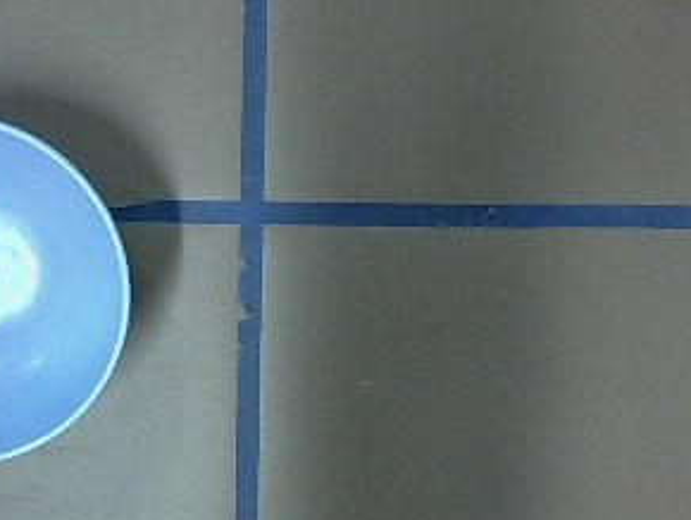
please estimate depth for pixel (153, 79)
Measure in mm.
~457 millimetres.
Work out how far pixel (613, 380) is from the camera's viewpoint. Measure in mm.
~486 millimetres.
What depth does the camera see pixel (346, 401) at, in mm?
~482 millimetres.
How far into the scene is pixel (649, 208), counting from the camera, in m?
~0.474 metres.
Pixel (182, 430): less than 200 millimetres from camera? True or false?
False.
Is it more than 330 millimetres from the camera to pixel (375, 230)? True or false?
True.
